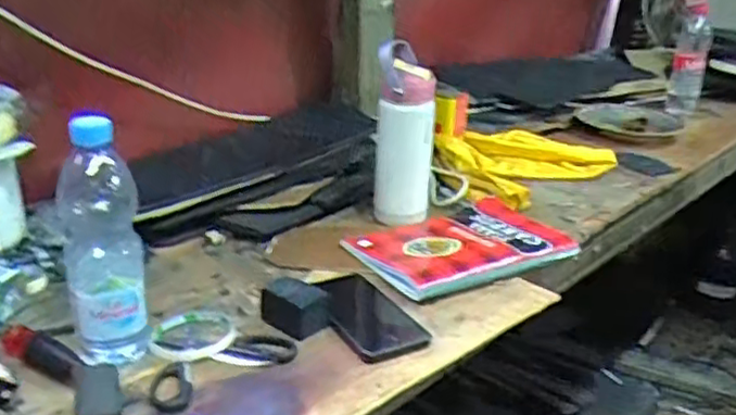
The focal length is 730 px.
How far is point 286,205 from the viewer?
0.971m

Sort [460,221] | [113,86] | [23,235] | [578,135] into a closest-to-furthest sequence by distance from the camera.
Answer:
[23,235]
[460,221]
[113,86]
[578,135]

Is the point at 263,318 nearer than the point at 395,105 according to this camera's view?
Yes

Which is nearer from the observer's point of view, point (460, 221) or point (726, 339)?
point (460, 221)

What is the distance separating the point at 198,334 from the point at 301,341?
0.106 meters

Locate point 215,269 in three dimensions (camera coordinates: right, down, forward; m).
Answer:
(-0.180, 0.074, 0.862)

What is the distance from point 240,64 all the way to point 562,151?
580 millimetres

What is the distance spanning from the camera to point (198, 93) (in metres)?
1.346

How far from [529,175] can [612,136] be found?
0.238 m

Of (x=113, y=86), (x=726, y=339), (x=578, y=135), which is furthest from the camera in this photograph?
(x=726, y=339)

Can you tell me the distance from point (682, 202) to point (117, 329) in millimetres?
983

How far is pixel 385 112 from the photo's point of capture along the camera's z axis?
3.098 feet

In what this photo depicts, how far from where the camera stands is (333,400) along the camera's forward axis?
2.149 ft

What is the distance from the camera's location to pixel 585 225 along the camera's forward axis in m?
1.011

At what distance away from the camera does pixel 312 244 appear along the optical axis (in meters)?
0.913

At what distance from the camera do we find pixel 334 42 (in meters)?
1.275

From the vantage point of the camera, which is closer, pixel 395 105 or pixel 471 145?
pixel 395 105

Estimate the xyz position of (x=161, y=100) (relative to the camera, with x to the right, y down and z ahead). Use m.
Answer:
(-0.305, -0.158, 1.080)

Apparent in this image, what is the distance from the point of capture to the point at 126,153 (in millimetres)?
1145

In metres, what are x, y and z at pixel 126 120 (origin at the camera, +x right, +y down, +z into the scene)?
(-0.365, -0.132, 1.106)

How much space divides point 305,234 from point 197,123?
11.78 inches

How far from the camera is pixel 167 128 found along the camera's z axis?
112.0 centimetres

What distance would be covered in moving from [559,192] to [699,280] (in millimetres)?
1138
